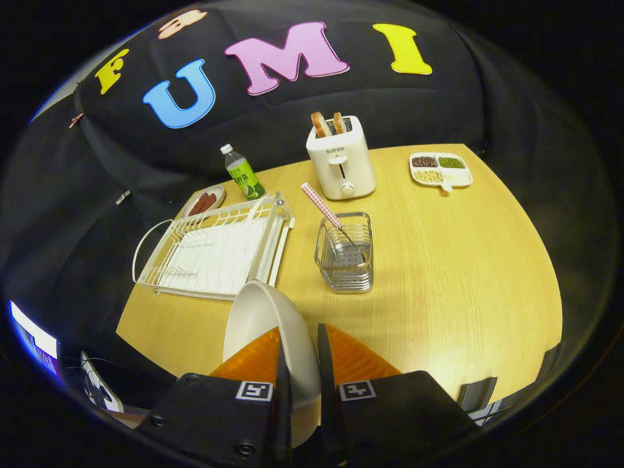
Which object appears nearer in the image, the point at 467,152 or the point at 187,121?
the point at 467,152

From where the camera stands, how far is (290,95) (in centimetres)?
54.8

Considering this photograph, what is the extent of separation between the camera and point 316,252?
286 mm

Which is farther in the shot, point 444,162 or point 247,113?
point 247,113

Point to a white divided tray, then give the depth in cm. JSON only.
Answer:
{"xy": [441, 171], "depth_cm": 40.8}

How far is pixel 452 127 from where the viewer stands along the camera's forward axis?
580mm

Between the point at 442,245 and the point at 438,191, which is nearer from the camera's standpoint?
the point at 442,245

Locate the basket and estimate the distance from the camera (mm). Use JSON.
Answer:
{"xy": [344, 257], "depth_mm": 353}

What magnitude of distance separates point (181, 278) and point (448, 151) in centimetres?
85.1

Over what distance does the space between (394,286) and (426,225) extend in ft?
0.488

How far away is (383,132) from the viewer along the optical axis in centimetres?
64.1

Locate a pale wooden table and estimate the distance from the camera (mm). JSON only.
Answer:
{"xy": [458, 273], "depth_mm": 258}

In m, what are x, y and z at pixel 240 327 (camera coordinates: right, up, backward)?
(-0.082, -0.122, -0.213)

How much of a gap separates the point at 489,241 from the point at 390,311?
220 mm

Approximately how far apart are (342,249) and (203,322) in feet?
1.056

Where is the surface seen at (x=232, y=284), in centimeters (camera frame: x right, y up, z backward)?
(-16.1, -11.6, -39.9)

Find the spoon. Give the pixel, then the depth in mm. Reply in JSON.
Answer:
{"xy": [329, 218], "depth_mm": 312}

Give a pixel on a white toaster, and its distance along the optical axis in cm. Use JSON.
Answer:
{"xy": [341, 162], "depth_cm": 37.0}

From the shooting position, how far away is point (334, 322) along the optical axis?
280mm

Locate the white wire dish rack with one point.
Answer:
(214, 250)

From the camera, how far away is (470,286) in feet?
0.769

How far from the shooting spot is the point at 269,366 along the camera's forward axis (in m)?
0.082

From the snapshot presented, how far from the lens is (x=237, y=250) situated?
0.461 m
